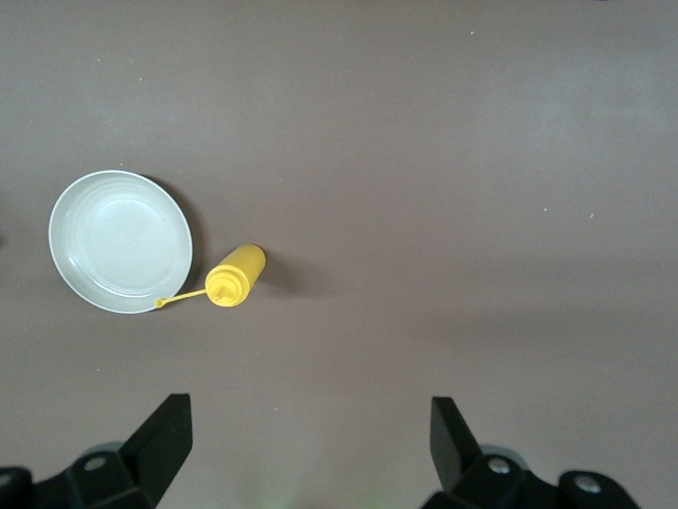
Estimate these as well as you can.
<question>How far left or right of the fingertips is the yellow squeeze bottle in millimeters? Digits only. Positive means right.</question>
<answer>-99</answer>
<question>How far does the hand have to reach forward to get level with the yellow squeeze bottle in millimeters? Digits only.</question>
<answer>274</answer>
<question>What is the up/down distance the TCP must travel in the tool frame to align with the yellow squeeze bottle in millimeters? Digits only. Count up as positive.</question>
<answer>7</answer>
